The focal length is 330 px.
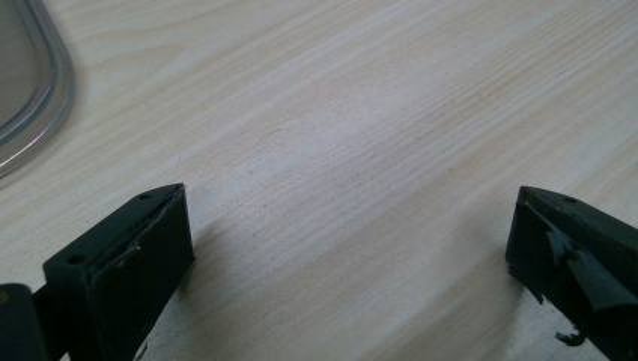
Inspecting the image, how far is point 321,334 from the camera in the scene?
0.089 meters

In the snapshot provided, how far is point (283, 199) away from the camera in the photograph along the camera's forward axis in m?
0.106

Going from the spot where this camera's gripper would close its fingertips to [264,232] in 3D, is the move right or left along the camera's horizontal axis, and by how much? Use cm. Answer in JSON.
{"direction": "left", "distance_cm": 2.7}

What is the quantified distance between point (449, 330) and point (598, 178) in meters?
0.074

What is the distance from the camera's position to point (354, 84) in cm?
12.6

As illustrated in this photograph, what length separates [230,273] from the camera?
0.316 feet

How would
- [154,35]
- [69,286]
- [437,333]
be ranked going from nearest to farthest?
1. [69,286]
2. [437,333]
3. [154,35]

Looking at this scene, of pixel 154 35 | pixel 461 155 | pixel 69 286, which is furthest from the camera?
pixel 154 35

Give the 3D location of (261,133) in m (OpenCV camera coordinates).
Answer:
(-0.021, -0.017, 0.117)

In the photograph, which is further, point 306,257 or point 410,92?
point 410,92

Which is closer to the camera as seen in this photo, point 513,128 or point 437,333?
point 437,333

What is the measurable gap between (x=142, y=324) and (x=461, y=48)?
14.4cm

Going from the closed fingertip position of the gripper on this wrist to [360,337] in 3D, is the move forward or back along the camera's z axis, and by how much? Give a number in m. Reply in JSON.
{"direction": "back", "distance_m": 0.025}

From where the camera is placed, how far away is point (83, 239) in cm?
6.1

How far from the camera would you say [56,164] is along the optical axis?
4.43 inches

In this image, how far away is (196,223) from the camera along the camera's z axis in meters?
0.103

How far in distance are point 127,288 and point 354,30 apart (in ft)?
0.412

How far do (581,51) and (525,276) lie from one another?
10.9 centimetres

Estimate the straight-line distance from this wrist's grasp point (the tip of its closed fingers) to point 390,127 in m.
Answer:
0.031

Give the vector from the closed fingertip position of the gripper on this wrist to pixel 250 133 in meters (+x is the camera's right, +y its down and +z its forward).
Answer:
(-0.034, -0.025, 0.003)

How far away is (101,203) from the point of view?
106mm

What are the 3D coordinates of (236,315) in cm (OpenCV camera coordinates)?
(-2.3, 3.8, 9.1)

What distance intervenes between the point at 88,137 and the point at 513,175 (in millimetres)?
150

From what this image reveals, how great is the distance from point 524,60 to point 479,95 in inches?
1.12

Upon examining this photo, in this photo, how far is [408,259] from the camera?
0.097m

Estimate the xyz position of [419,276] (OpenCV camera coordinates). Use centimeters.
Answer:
(2.9, 2.8, 9.5)
